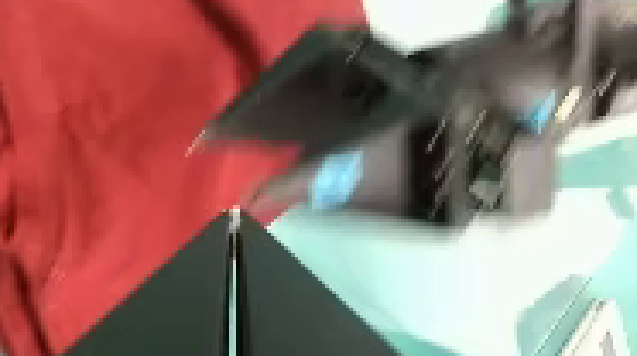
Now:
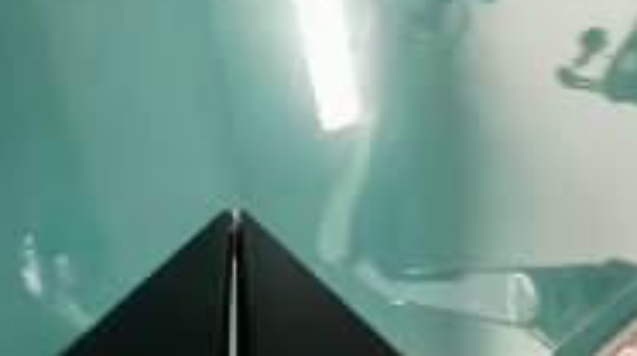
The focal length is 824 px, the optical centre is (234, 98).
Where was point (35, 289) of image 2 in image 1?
out of view
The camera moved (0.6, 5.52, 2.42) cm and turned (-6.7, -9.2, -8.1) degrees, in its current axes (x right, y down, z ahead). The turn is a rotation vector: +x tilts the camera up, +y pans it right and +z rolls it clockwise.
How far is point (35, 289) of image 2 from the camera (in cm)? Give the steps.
In image 1: out of view, so can't triangulate
Estimated depth ≈ 38.4 cm
